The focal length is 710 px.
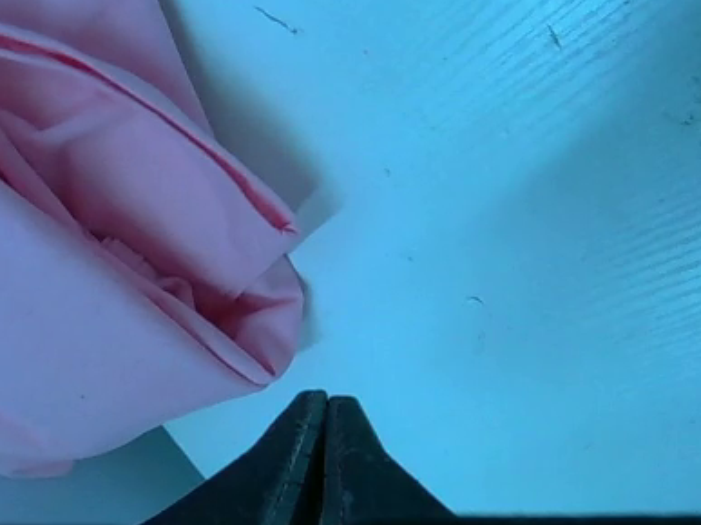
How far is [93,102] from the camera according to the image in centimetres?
24.2

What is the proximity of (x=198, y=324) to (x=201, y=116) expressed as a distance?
0.242ft

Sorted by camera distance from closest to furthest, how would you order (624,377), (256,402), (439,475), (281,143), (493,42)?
(493,42), (624,377), (281,143), (439,475), (256,402)

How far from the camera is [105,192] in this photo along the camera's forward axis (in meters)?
0.258

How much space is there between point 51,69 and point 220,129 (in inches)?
2.39

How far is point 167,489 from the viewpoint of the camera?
373mm

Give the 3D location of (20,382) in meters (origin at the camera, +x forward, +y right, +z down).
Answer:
(0.277, -0.131, 0.048)

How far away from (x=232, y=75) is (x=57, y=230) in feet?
0.268

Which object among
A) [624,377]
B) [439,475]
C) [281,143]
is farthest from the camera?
[439,475]

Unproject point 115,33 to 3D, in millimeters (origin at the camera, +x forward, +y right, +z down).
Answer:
(245, -79, -76)

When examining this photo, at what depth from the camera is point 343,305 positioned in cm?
27.9

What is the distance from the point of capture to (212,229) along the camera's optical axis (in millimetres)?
255

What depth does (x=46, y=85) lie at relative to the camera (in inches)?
9.44

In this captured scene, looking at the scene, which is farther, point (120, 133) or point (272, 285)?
point (272, 285)

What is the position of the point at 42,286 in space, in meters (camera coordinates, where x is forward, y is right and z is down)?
(0.241, -0.105, 0.009)

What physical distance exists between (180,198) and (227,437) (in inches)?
5.56

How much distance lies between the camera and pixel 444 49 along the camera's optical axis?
0.727 feet

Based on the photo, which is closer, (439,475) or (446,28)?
(446,28)

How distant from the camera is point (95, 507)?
0.351 meters

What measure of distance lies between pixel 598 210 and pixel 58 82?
0.179 metres

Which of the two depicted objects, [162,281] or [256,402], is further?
[256,402]

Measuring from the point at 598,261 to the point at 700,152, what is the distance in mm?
44

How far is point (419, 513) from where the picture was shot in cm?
8.0
